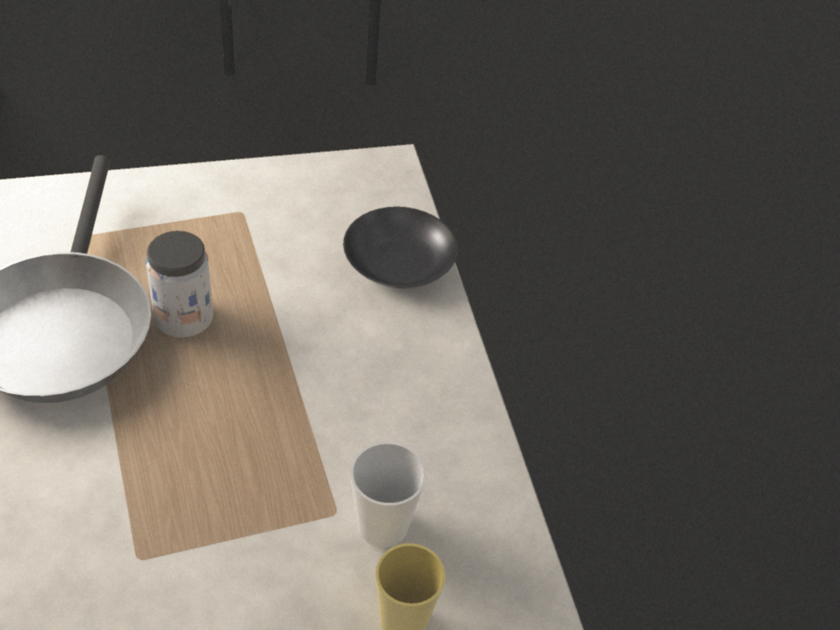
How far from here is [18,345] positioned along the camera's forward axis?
4.605 ft

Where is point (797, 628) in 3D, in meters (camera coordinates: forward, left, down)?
(2.000, -0.681, 0.566)

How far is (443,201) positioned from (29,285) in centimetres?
138.7

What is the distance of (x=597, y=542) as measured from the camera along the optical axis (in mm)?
2088

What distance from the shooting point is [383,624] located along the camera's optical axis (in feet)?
3.835

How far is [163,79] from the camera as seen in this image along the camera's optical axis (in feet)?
9.636

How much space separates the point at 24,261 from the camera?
1.448 meters

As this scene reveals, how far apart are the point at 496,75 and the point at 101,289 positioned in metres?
1.832

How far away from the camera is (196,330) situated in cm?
143.2

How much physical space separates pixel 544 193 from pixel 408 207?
1213mm

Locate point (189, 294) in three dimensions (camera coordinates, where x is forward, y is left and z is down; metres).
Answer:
(1.378, 0.286, -0.026)

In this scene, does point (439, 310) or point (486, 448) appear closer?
point (486, 448)

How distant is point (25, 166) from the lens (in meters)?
2.666

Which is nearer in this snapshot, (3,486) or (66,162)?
(3,486)

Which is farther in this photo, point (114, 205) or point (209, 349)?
point (114, 205)

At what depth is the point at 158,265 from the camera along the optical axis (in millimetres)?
1346

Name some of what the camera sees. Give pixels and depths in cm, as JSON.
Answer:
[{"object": "pan", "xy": [69, 315], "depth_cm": 144.4}, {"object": "jar", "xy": [180, 284], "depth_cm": 135.9}]

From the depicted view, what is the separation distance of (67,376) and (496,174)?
160.0 centimetres
